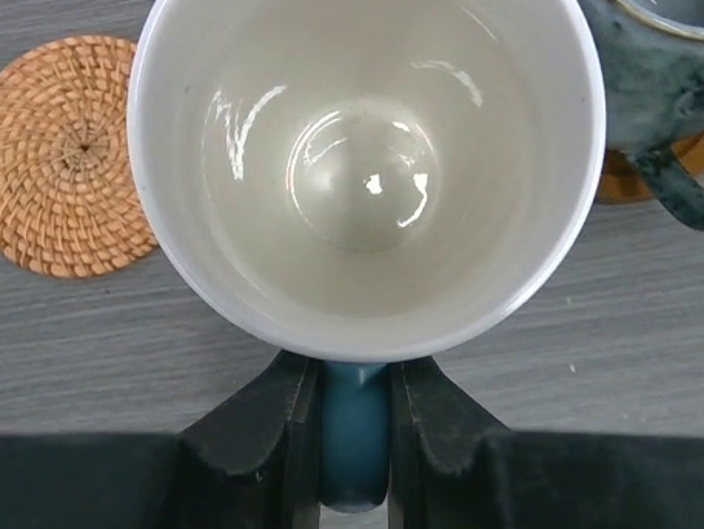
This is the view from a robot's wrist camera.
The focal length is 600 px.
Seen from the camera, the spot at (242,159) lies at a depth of 126 millimeters.
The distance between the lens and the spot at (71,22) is 271 millimeters.
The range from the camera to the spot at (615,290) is 244 millimeters.
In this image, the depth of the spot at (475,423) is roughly 85 millimeters.
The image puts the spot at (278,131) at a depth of 134 millimeters.
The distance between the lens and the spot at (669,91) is 178 millimeters.
